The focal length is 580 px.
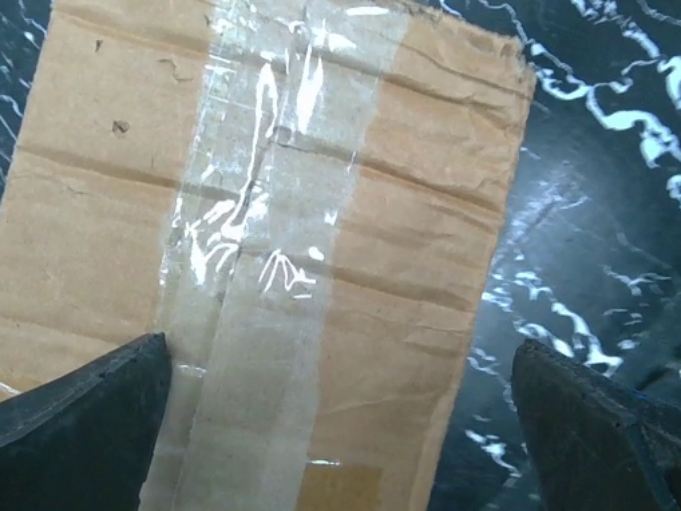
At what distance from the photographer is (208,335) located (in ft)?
0.469

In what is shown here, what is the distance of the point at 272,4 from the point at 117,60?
4.2 centimetres

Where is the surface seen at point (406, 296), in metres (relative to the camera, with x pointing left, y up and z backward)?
(-0.017, -0.011, -0.150)

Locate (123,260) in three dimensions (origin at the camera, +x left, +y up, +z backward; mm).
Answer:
(54, -1, -146)

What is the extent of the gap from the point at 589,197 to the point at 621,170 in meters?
0.027

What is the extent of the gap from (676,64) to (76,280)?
1.241 ft

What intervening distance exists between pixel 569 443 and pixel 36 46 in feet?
1.212

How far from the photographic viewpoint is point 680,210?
14.52 inches

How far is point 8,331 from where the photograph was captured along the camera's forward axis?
5.74 inches

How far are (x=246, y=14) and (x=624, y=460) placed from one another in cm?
13.0

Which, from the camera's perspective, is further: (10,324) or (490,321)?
(490,321)

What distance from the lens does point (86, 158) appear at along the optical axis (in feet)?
0.484

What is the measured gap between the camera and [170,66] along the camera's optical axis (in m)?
0.148

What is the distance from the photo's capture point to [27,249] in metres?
0.146

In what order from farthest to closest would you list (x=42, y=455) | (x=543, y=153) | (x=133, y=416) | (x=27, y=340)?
(x=543, y=153)
(x=27, y=340)
(x=133, y=416)
(x=42, y=455)

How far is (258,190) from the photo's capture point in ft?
0.483

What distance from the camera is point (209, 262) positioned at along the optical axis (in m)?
0.145

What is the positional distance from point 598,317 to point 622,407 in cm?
30.0

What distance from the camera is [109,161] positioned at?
0.148 meters

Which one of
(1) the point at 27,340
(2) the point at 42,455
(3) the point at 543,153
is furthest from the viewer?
(3) the point at 543,153

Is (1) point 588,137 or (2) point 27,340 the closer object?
(2) point 27,340

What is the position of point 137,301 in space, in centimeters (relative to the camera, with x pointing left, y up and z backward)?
(5.1, -1.2, -14.5)
